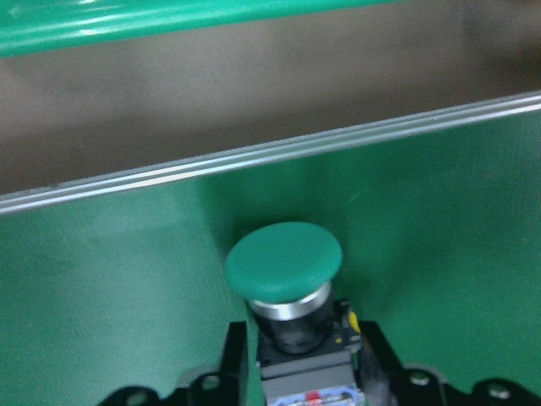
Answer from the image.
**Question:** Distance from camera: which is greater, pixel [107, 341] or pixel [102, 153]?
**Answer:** pixel [102, 153]

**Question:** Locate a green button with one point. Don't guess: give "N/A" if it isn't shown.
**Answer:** [283, 261]

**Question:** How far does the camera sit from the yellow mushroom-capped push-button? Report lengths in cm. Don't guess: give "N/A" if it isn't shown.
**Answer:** N/A

